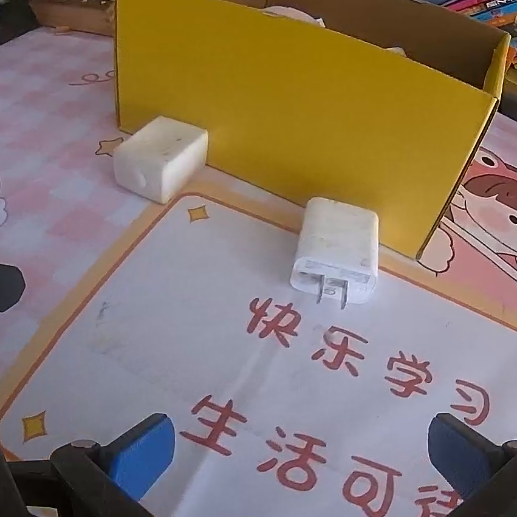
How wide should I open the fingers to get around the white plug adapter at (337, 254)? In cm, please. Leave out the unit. 4.2
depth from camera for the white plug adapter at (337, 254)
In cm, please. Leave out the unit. 22.7
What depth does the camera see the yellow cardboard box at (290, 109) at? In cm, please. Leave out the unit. 23.5
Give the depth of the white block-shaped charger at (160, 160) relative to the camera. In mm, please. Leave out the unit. 244
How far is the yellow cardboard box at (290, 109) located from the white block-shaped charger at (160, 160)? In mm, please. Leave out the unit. 80
